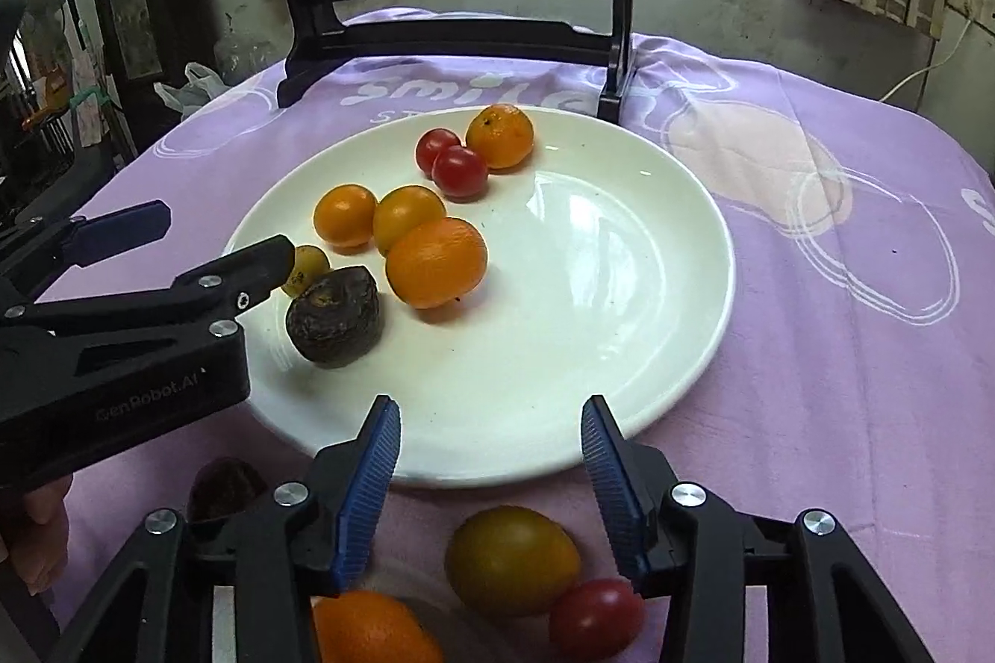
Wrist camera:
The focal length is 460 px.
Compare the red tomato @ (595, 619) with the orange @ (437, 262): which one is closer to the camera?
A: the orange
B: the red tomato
B

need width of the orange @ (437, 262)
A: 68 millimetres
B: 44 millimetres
B

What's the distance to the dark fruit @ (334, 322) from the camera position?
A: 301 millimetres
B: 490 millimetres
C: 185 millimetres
C

